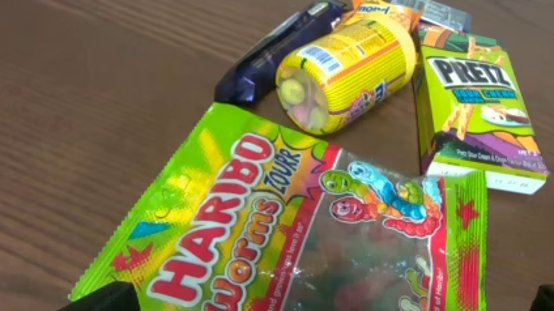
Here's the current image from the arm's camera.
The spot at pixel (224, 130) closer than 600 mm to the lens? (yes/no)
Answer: Yes
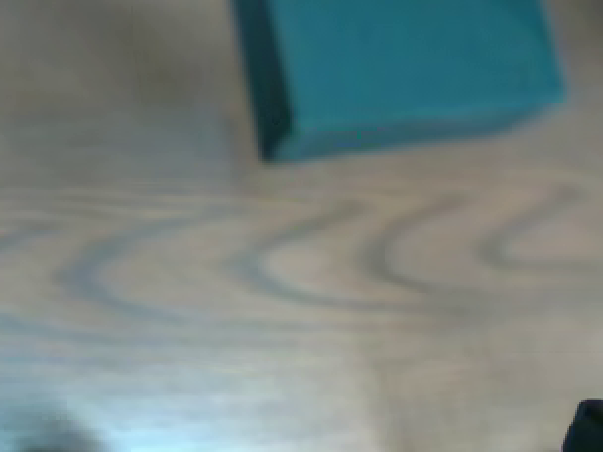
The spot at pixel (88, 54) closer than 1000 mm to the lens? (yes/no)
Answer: Yes
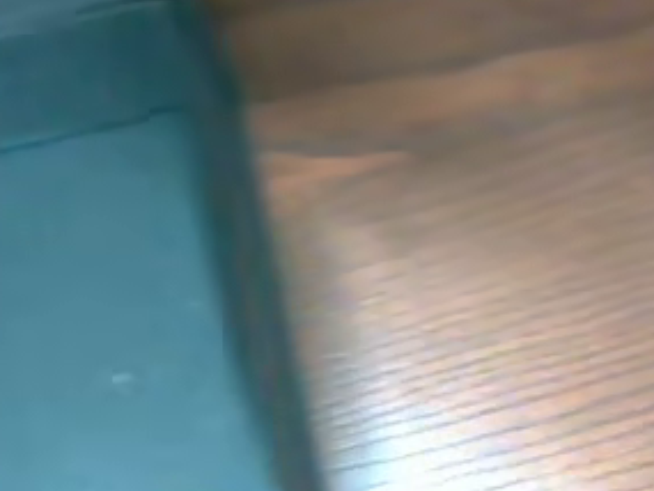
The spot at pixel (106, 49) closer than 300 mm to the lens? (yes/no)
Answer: Yes
